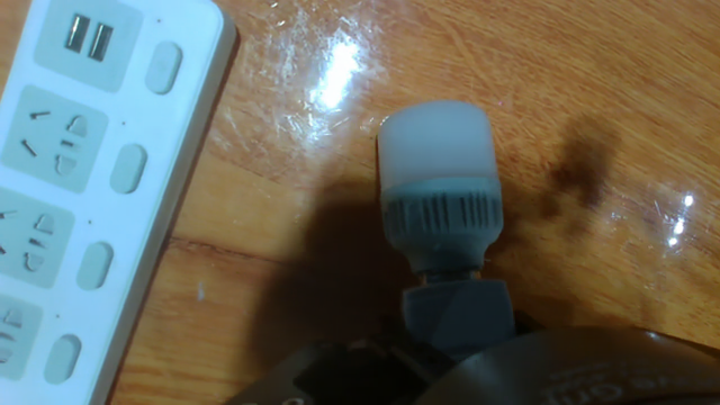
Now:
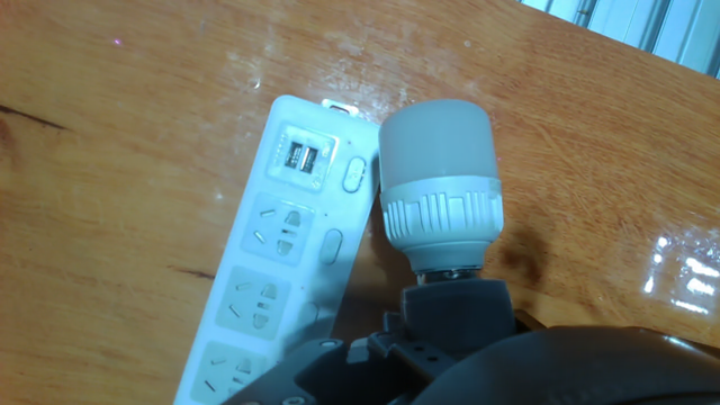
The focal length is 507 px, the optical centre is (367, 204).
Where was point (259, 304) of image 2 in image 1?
[31, 240]
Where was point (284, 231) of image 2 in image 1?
[64, 142]
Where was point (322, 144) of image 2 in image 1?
[119, 20]
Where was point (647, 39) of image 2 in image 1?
out of view
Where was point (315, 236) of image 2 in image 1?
[108, 153]
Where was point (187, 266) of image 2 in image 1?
out of view
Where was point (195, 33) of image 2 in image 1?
out of view
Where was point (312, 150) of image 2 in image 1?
[104, 27]
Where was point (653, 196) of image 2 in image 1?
[590, 132]
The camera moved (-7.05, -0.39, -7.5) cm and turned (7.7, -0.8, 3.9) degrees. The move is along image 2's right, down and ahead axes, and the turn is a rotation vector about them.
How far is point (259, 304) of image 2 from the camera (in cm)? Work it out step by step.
Match in image 1: (31, 240)
Lens distortion: small
Corrected for the turn = (31, 240) rotated by (-7.7, 0.8, -3.9) degrees = (40, 332)
Shift in x = 40 − 259 = -219 px
Pixels from centre = 40 − 367 = -327 px
Depth = (focal length × move right − pixels from centre × move ahead) / shift = (507 × (-7.05) − (-327) × (-7.5)) / (-219) = (-3574.35 − 2452.5) / (-219) = -6026.85 / (-219) = 27.5 cm
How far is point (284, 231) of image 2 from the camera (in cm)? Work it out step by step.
Match in image 1: (64, 142)
Lens distortion: small
Corrected for the turn = (64, 142) rotated by (-7.7, 0.8, -3.9) degrees = (74, 231)
Shift in x = 74 − 284 = -210 px
Pixels from centre = 74 − 367 = -293 px
Depth = (focal length × move right − pixels from centre × move ahead) / shift = (507 × (-7.05) − (-293) × (-7.5)) / (-210) = (-3574.35 − 2197.5) / (-210) = -5771.85 / (-210) = 27.5 cm
